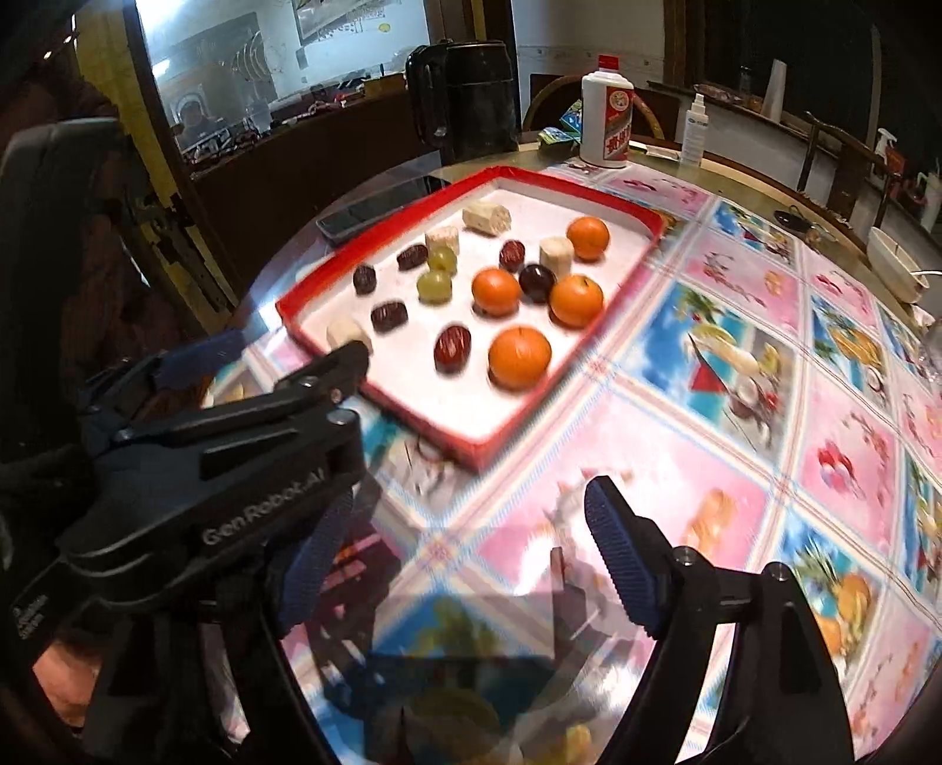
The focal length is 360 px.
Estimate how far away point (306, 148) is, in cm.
94.0
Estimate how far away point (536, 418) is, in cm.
20.1
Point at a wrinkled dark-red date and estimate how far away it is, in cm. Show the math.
Pixel: (390, 314)
Edges: (372, 322), (406, 309)
Apparent size = sqrt((406 - 372)^2 + (322 - 309)^2) = 36 px
Actual size: about 2.5 cm
Depth = focal length * actual size / apparent size = 360 * 2.5 / 36 = 25.0 cm
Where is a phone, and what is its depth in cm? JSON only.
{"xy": [364, 213], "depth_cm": 36.5}
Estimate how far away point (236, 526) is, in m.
0.063
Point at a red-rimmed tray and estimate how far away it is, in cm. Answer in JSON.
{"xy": [463, 412], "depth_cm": 20.5}
